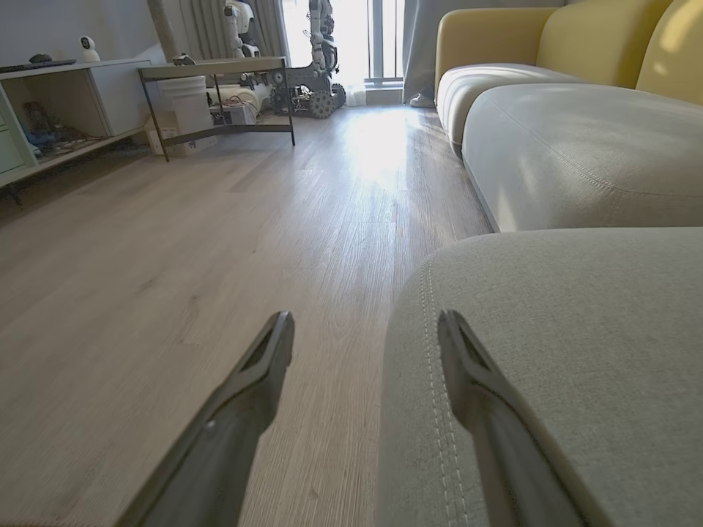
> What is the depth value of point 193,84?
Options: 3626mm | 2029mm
2029mm
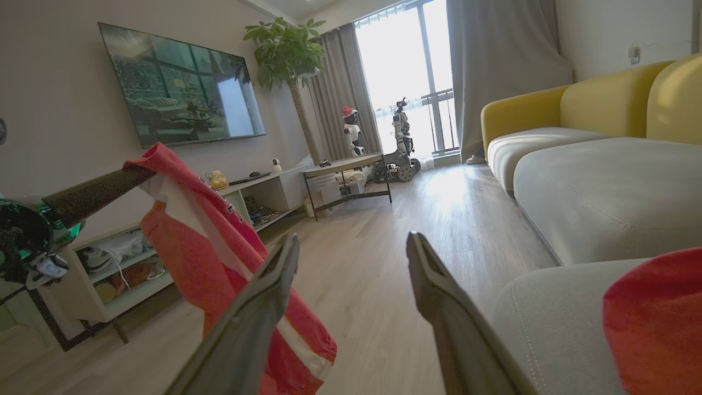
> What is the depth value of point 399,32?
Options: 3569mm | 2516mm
3569mm
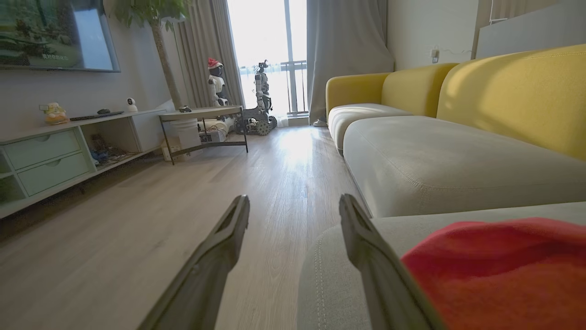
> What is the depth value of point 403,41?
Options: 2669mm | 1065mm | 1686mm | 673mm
2669mm
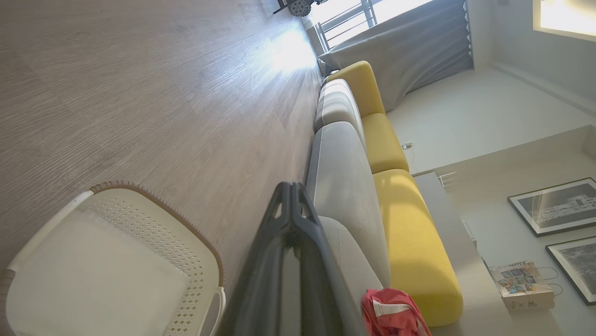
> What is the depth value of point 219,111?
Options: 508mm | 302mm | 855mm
855mm
